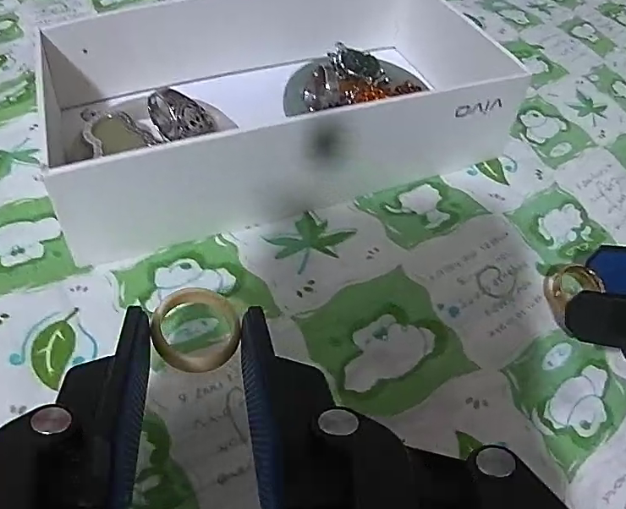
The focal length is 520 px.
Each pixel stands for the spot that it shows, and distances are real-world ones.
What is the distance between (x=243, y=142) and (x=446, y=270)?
8.3 cm

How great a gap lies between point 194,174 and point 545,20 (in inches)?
11.91

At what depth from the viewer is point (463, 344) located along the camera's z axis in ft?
0.528

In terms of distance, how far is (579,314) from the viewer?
15.1cm

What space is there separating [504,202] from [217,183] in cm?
11.8

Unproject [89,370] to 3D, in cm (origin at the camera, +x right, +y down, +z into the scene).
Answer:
(-4.3, 2.4, 9.4)

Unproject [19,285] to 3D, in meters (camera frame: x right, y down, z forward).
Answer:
(-0.096, 0.012, 0.153)

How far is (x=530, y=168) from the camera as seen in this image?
22.0 centimetres

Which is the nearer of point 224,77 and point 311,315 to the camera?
point 311,315

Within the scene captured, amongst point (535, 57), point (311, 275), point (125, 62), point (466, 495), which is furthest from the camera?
point (535, 57)

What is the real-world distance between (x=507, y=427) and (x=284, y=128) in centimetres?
11.4

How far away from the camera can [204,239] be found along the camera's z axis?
0.178 meters

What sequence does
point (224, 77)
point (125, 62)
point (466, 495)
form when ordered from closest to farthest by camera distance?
point (466, 495), point (125, 62), point (224, 77)

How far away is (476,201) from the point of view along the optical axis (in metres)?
0.202

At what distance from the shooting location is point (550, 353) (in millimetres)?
162

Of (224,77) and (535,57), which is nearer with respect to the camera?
(224,77)

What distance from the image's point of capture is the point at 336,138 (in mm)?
168

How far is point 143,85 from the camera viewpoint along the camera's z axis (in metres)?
0.221

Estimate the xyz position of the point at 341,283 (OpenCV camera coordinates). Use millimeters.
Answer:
(9, 10, 171)

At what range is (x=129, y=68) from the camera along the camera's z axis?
21.1cm

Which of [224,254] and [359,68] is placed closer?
[224,254]

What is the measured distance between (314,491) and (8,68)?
0.266 m

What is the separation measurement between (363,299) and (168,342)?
0.063 metres
